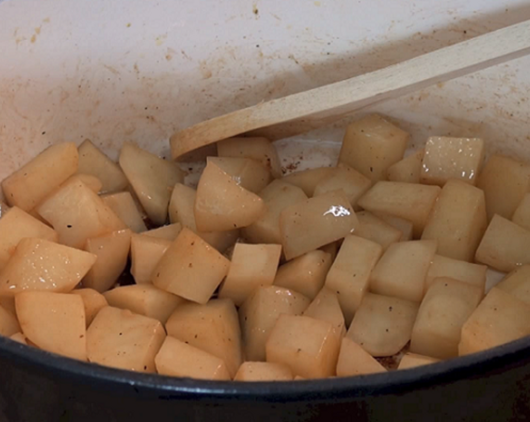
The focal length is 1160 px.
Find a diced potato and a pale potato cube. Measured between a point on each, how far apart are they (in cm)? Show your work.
Diced potato: pixel (150, 179), depth ≈ 41.2 cm
Pale potato cube: pixel (353, 272), depth ≈ 37.3 cm
Gap across the image ≈ 7.5 cm
Depth gap = 41.2 - 37.3 = 3.9 cm
Straight-line distance = √(gap across the image² + depth gap²) = √(7.5² + 3.9²) = 8.5 cm
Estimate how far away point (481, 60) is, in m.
0.38
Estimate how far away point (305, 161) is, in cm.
43.6
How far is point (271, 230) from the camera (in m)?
0.39
